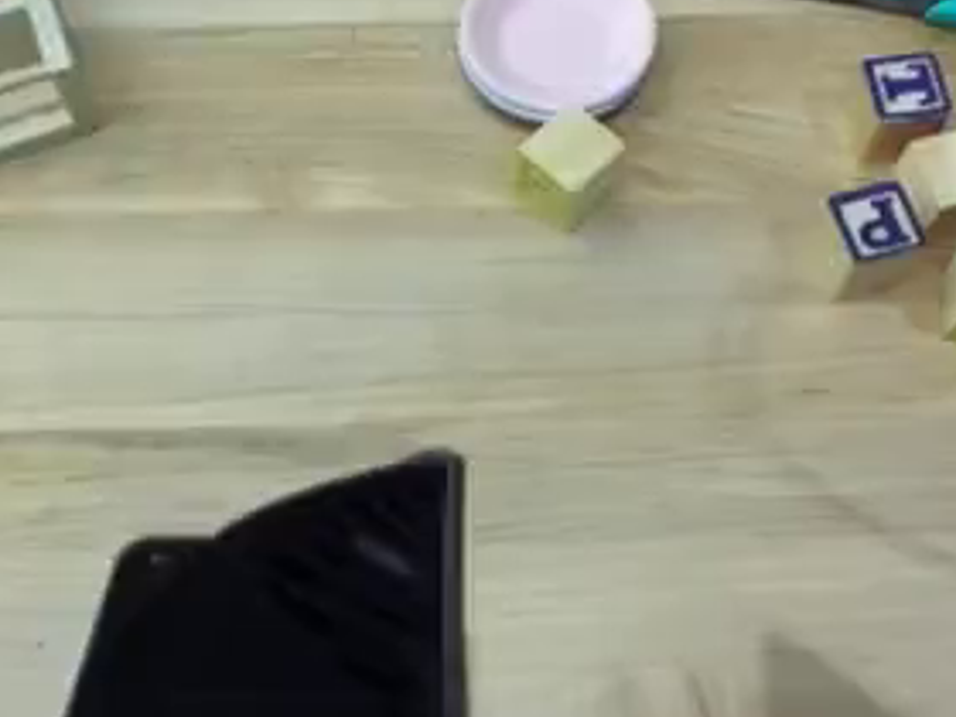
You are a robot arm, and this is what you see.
Does the block at (568,155) fit in 2 centimeters of space side to side?
a. Yes
b. No
b.
What's the depth of the small pink dish in this frame?
a. 52.8 centimeters
b. 37.2 centimeters
c. 26.3 centimeters
a.
distance the block at (568,155) and the small pink dish at (554,15)
a. 32.6 centimeters
b. 9.0 centimeters
c. 4.7 centimeters
d. 17.1 centimeters
b.
depth from camera for the block at (568,155)
a. 47.2 centimeters
b. 82.6 centimeters
a.
